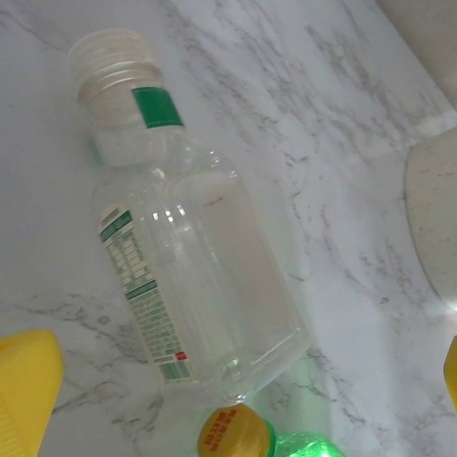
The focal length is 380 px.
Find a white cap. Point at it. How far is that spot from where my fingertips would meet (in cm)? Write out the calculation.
Where the fingertips would meet: at (253, 352), depth: about 9.5 cm
White cap: at (106, 51), depth: about 16.1 cm
Ahead = object depth - fingertip depth = 16.1 - 9.5 = 6.6 cm
Right of the fingertips: about -6.2 cm
Down from the fingertips: about -10.7 cm
Distance = sqrt(ahead^2 + right^2 + down^2) = sqrt(6.6^2 + (-6.2)^2 + (-10.7)^2) = 14.0 cm
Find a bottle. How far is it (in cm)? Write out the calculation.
Location: (218, 318)
Edges: (95, 34), (248, 395)
Size in pixels = sqrt((248 - 95)^2 + (395 - 34)^2) = 392 px
Real size: about 15.9 cm
Depth = focal length * real size / size in pixels = 380 * 15.9 / 392 = 15.4 cm
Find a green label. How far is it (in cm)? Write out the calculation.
Location: (156, 105)
Edges: (148, 87), (165, 125)
Size in pixels = sqrt((165 - 148)^2 + (125 - 87)^2) = 42 px
Real size: about 1.9 cm
Depth = focal length * real size / size in pixels = 380 * 1.9 / 42 = 17.2 cm
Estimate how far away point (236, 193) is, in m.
0.16
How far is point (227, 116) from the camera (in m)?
0.25
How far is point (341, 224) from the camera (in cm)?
32.1
